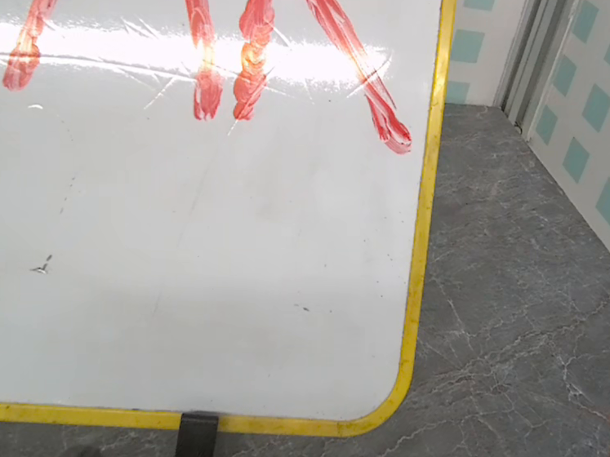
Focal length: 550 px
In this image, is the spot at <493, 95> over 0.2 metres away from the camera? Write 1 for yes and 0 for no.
1
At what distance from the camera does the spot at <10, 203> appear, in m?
0.214 metres
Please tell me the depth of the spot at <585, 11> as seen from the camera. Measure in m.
0.439 metres
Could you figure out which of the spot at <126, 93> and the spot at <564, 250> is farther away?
the spot at <564, 250>
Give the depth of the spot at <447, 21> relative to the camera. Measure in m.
0.220 metres
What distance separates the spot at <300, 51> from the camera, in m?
0.217 metres
